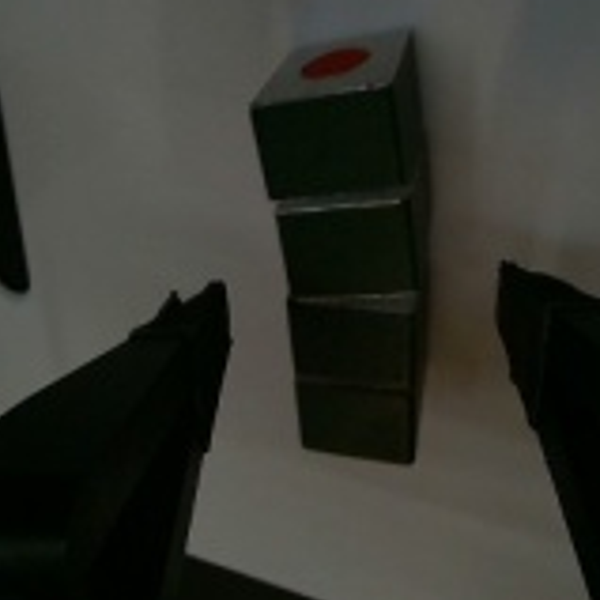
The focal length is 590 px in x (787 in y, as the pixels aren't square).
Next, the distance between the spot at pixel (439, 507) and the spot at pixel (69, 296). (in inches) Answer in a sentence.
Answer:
In the real scene, the spot at pixel (439, 507) and the spot at pixel (69, 296) are separated by 6.6 inches, point to point.
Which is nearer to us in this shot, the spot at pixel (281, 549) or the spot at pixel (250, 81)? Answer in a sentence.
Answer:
Depth-wise, of the spot at pixel (281, 549) and the spot at pixel (250, 81), the nearer is the spot at pixel (250, 81).
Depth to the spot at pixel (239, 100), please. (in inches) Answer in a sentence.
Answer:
The camera depth at the spot at pixel (239, 100) is 7.6 inches.
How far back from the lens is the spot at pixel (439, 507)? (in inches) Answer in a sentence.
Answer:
From the viewpoint of this photo, the spot at pixel (439, 507) is 9.5 inches away.
